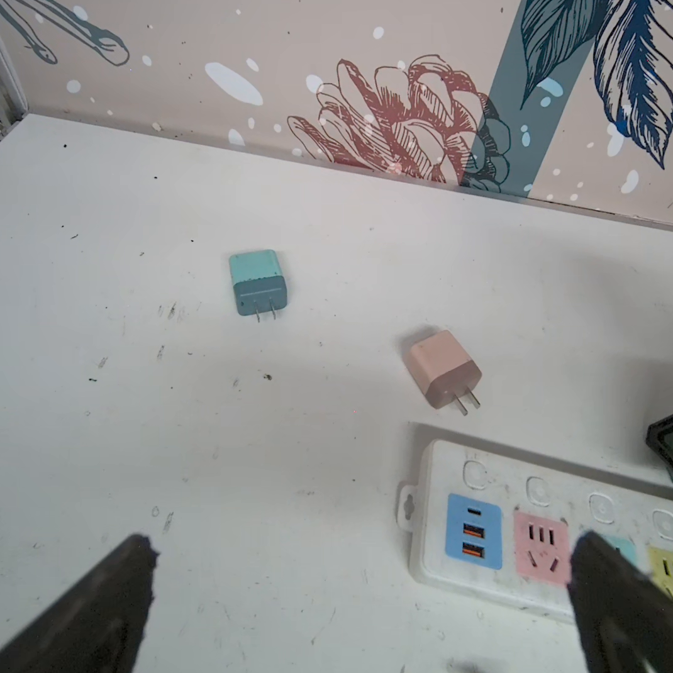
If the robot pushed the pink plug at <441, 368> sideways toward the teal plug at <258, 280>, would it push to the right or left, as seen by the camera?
Left
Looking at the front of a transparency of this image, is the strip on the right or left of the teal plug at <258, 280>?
Right
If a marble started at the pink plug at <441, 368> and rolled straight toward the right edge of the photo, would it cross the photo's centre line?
No
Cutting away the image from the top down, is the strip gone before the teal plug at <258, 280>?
No
